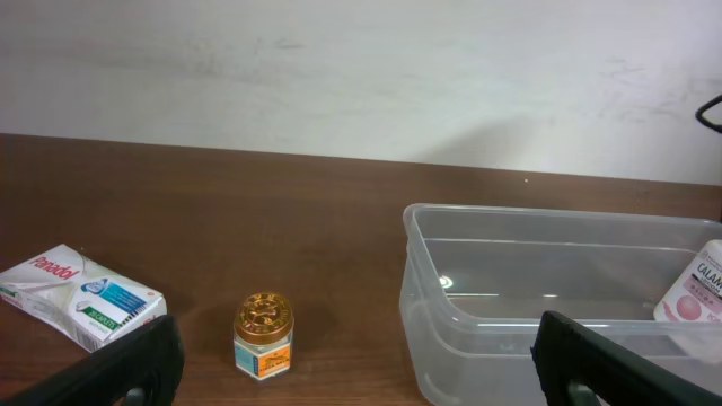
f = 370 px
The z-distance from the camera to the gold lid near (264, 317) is 24.5 centimetres.
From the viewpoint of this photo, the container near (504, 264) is 34.8 centimetres away.
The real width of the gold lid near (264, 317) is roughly 3.7 centimetres.
